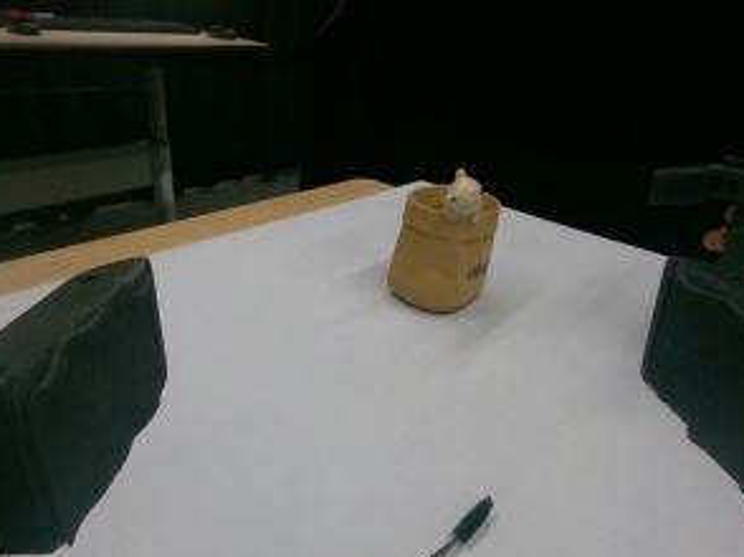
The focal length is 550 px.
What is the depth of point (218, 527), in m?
0.241
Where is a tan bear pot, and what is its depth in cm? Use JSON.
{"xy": [436, 274], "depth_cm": 41.0}
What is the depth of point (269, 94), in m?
2.775
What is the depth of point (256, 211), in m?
0.649
